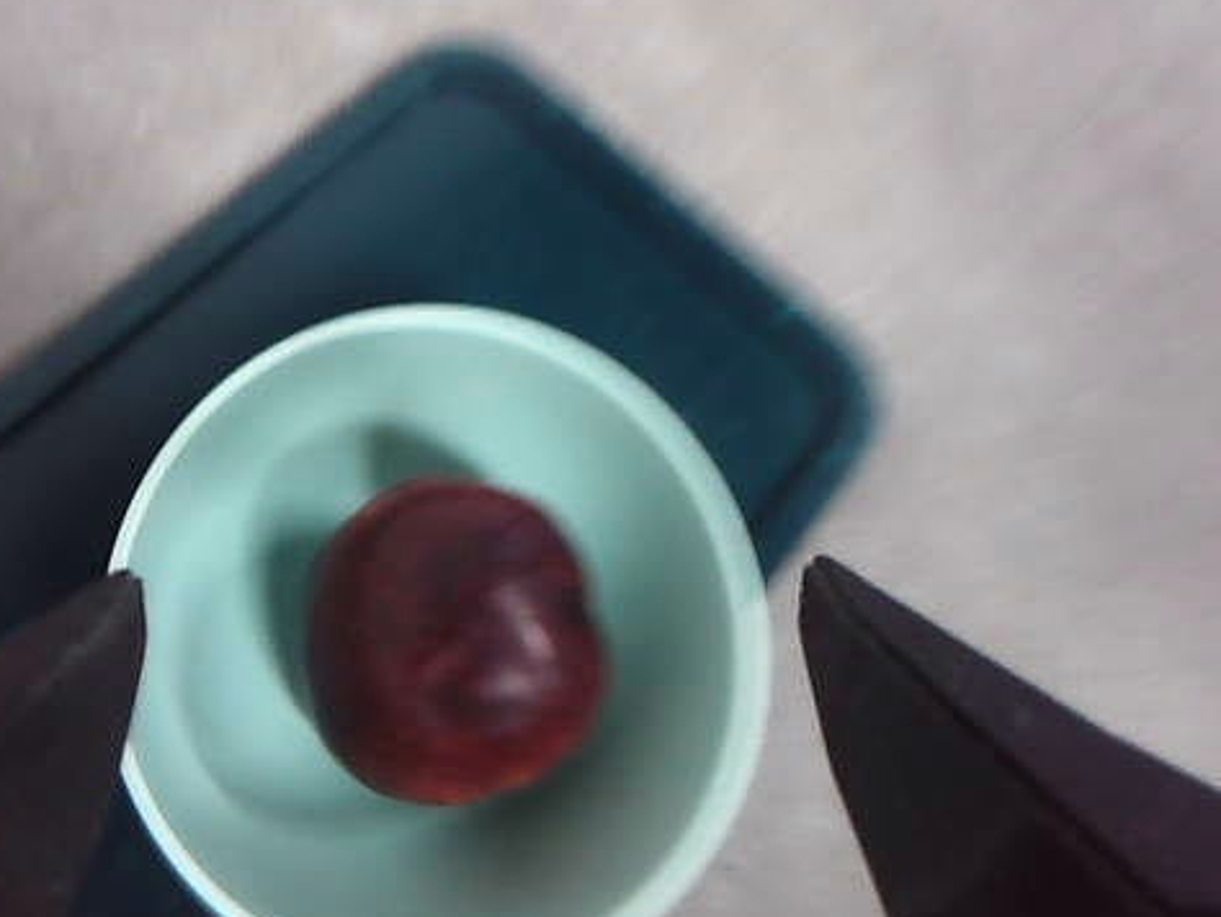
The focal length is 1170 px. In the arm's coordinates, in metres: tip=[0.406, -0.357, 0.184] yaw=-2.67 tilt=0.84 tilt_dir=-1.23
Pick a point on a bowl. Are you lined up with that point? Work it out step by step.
Bowl: at (212, 472)
Spot straight below the gripper: (409, 731)
Gap right in the picture ≈ -0.040 m
Gap up in the picture ≈ 0.050 m
Picture right, in the arm's axes = (cos(yaw), sin(yaw)) = (cos(-2.67), sin(-2.67)) = (-0.891, -0.454)
Picture up, in the arm's axes = (-sin(yaw), cos(yaw)) = (0.454, -0.891)
Move = gap right * picture right + gap up * picture up = -0.040 * (-0.891, -0.454) + 0.050 * (0.454, -0.891) = (0.058, -0.026) m
Goal = tip + move = (0.406, -0.357) + (0.058, -0.026) = (0.464, -0.383) m
Length of the move = sqrt(0.058^2 + (-0.026)^2) = 0.064 m
Lined up (within 0.02 m)? 0.064 >= 0.02, so no
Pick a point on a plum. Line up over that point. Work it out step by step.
Plum: at (452, 640)
Spot straight below the gripper: (409, 731)
Gap right in the picture ≈ 0.007 m
Gap up in the picture ≈ 0.014 m
Picture right, in the arm's axes = (cos(yaw), sin(yaw)) = (cos(-2.67), sin(-2.67)) = (-0.891, -0.454)
Picture up, in the arm's axes = (-sin(yaw), cos(yaw)) = (0.454, -0.891)
Move = gap right * picture right + gap up * picture up = 0.007 * (-0.891, -0.454) + 0.014 * (0.454, -0.891) = (0.000, -0.016) m
Goal = tip + move = (0.406, -0.357) + (0.000, -0.016) = (0.406, -0.373) m
Length of the move = sqrt(0.000^2 + (-0.016)^2) = 0.016 m
Lined up already (within 0.02 m)? 0.016 < 0.02, so yes
